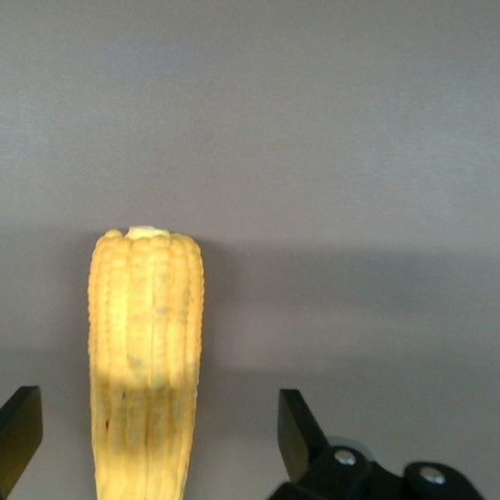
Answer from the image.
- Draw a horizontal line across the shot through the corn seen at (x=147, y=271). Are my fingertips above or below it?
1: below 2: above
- 1
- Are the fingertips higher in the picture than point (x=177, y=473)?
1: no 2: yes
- 2
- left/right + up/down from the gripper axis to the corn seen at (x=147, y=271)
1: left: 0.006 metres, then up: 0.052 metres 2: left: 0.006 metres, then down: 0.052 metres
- 1
